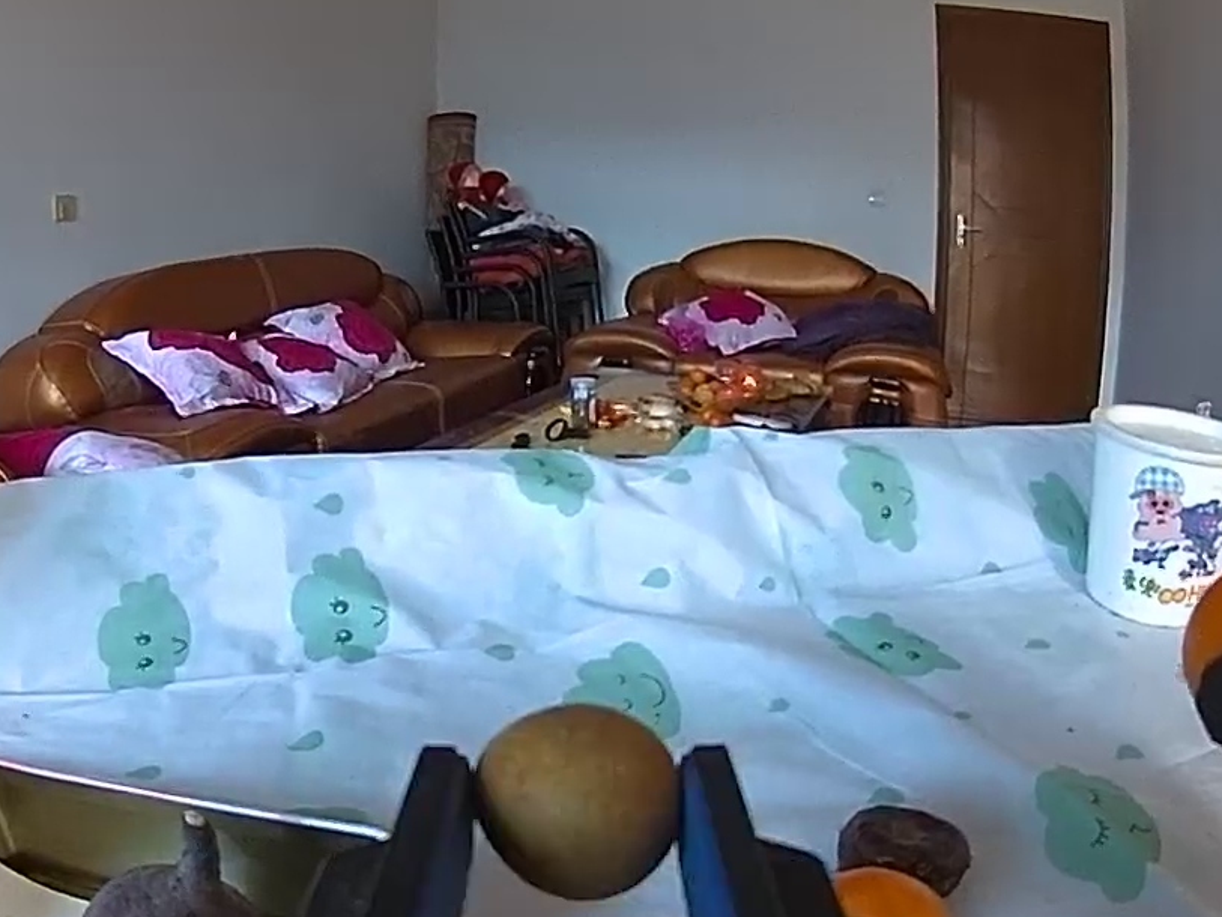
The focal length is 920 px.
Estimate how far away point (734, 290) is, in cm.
377.0
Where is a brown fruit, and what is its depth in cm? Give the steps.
Position in the image: (574, 797)
Edges: (577, 704), (577, 901)
Size in pixels = 901 - 704 = 197 px
Physical size ≈ 2.5 cm
Distance = focal length × physical size / size in pixels = 920 × 2.5 / 197 = 11.7 cm
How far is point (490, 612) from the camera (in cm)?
42.0
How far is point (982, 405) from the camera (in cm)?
413.8
